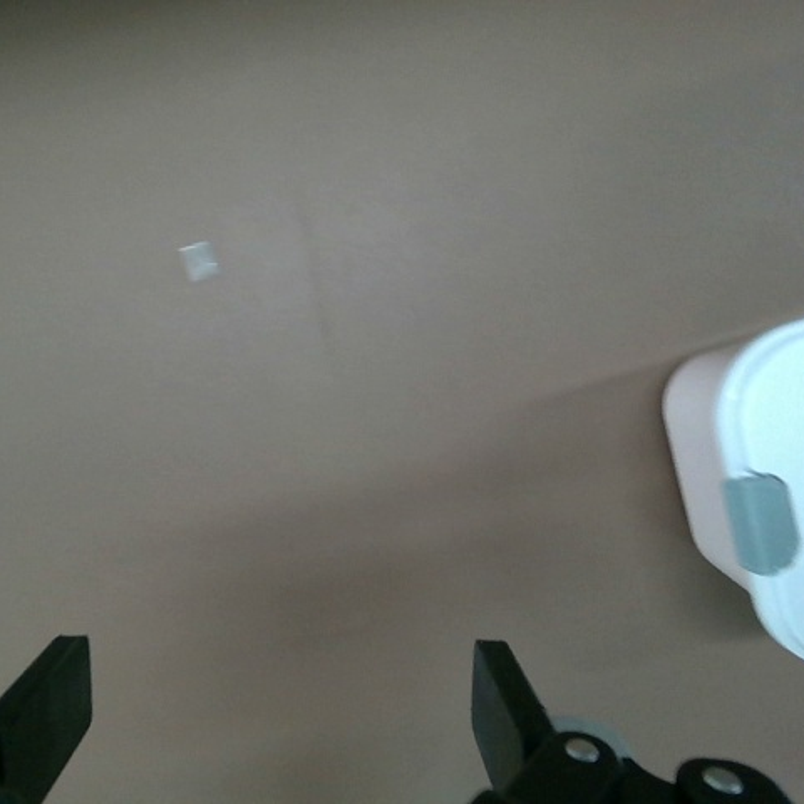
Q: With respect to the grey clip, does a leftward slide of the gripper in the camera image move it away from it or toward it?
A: Away from it.
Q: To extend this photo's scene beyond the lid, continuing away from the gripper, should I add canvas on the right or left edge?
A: Right.
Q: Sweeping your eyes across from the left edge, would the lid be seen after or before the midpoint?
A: After.
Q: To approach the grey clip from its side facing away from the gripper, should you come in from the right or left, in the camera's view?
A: Right.
